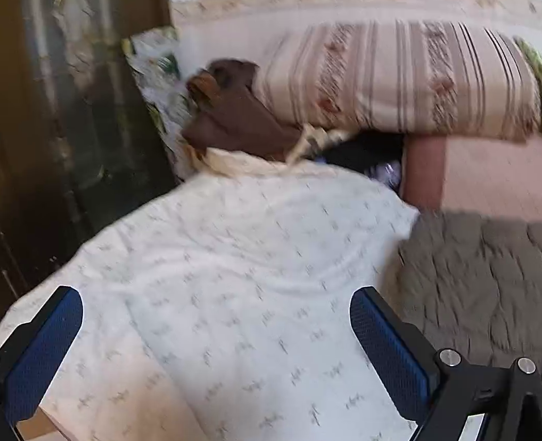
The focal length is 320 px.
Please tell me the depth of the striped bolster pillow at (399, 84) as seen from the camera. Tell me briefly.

Roughly 631mm.

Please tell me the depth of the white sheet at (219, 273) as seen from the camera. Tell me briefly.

Roughly 509mm.

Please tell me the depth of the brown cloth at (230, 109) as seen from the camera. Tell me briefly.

Roughly 800mm.

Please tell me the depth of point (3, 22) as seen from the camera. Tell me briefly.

Roughly 454mm.

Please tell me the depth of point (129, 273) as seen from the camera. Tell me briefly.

Roughly 491mm.

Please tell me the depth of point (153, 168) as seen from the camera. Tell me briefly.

Roughly 1090mm.

